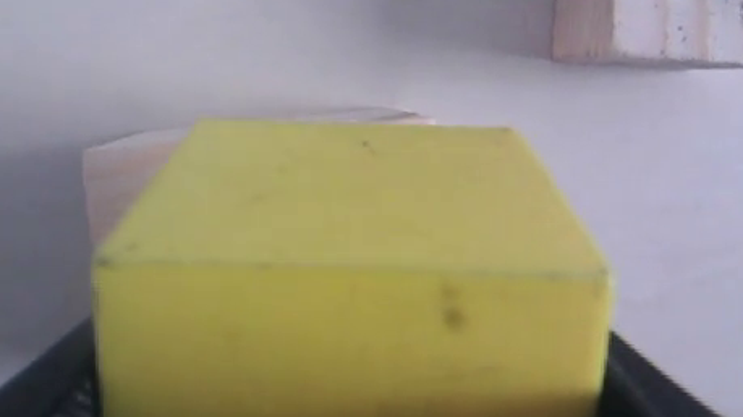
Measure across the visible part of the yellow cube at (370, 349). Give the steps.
Physical size ≈ 5.2 cm
Edge pixels: (99, 349), (606, 349)
Size in the image = 606 - 99 = 507 px
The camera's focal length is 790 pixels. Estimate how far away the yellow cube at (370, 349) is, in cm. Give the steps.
Distance from the camera = focal length · physical size / size in the image = 790 · 5.2 / 507 = 8.1 cm
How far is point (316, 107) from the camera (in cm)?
26.0
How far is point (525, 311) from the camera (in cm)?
7.9
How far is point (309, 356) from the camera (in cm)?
8.0
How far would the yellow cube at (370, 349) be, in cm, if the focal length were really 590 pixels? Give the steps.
Distance from the camera = focal length · physical size / size in the image = 590 · 5.2 / 507 = 6.1 cm
